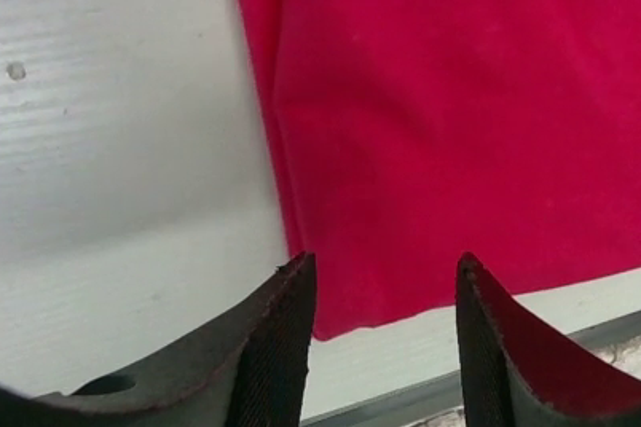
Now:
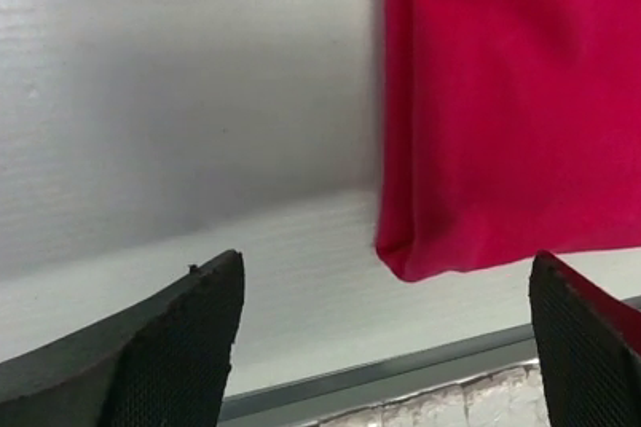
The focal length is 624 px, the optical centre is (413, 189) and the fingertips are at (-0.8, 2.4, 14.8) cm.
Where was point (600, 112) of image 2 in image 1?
[466, 181]
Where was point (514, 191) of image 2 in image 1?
[398, 255]
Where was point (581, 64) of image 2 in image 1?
[437, 144]
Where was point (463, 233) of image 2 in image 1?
[361, 295]
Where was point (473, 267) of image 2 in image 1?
[380, 323]
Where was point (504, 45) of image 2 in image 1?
[362, 137]
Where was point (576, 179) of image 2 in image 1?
[455, 239]
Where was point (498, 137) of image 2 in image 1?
[375, 211]
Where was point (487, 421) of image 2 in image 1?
out of view
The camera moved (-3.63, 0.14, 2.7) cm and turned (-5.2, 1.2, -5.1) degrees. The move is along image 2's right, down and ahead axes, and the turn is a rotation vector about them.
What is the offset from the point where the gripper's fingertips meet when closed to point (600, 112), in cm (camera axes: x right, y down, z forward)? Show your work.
Same point in image 1: (466, 181)
Lens distortion: small
With the camera's turn undone = (466, 181) rotated by (5.2, -1.2, 5.1) degrees = (456, 128)
Parallax in x = 456 - 600 = -144 px
Pixels from centre = 456 - 413 = 43 px
Depth = (focal length * move right - pixels from centre * move ahead) / parallax = (624 * (-3.63) - 43 * 2.7) / (-144) = (-2265.12 - 116.1) / (-144) = -2381.22 / (-144) = 16.5 cm
Right of the camera = (x - centre x) * depth / focal length = (600 - 413) * 16.5 / 624 = 4.9 cm
Down from the camera = (y - centre y) * depth / focal length = (112 - 189) * 16.5 / 624 = -2.0 cm
Offset = (right, down, depth) - fingertips = (4.9, -2.0, 16.5) - (-0.8, 2.4, 14.8) = (5.7, -4.4, 1.7) cm
If I closed now, would that point be between the fingertips? no
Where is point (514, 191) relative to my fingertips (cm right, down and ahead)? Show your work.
Same point in image 1: (398, 255)
Lens distortion: small
With the camera's turn undone = (398, 255) rotated by (5.2, -1.2, 5.1) degrees = (382, 196)
Parallax in x = 382 - 514 = -132 px
Pixels from centre = 382 - 413 = -31 px
Depth = (focal length * move right - pixels from centre * move ahead) / parallax = (624 * (-3.63) - (-31) * 2.7) / (-132) = (-2265.12 - (-83.7)) / (-132) = -2181.42 / (-132) = 16.5 cm
Right of the camera = (x - centre x) * depth / focal length = (514 - 413) * 16.5 / 624 = 2.7 cm
Down from the camera = (y - centre y) * depth / focal length = (191 - 189) * 16.5 / 624 = 0.1 cm
Offset = (right, down, depth) - fingertips = (2.7, 0.1, 16.5) - (-0.8, 2.4, 14.8) = (3.5, -2.3, 1.7) cm
If I closed now, would that point be between the fingertips? no
